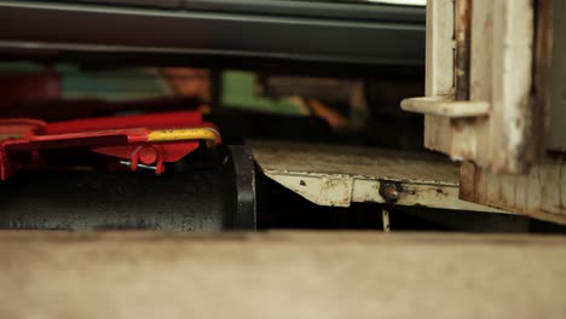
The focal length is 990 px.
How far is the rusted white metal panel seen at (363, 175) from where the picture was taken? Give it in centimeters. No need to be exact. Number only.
272
